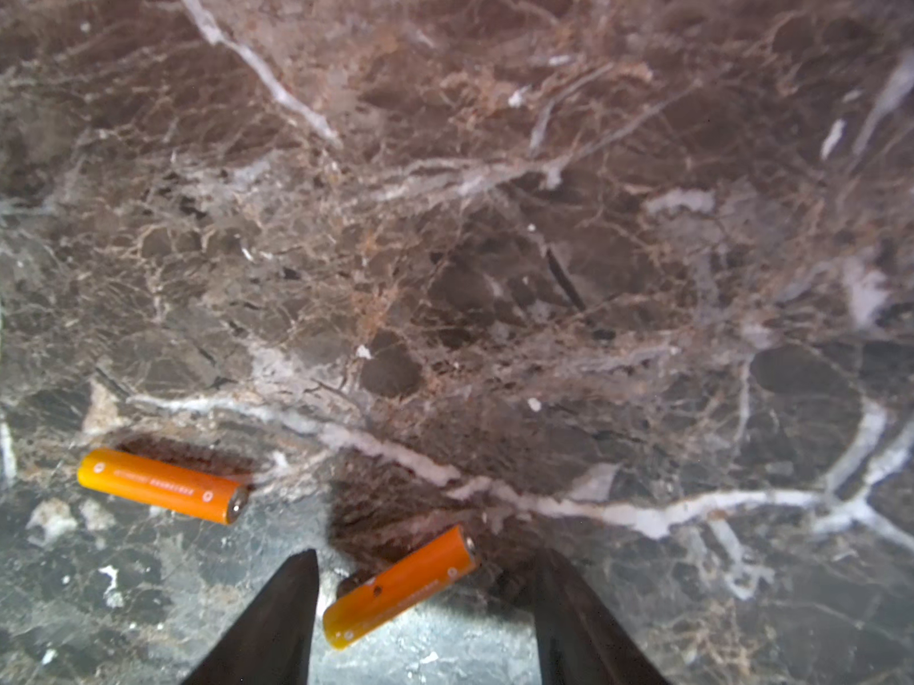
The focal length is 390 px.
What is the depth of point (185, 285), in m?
0.107
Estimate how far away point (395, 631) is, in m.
0.107
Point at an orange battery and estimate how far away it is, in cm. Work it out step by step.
Pixel: (444, 560)
Opposite edges: (325, 635), (471, 543)
Size in pixels = √((471 - 325)² + (635 - 543)²) = 173 px
Actual size ≈ 4.4 cm
Depth = focal length × actual size / size in pixels = 390 × 4.4 / 173 = 9.9 cm
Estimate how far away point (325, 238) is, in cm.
10.2
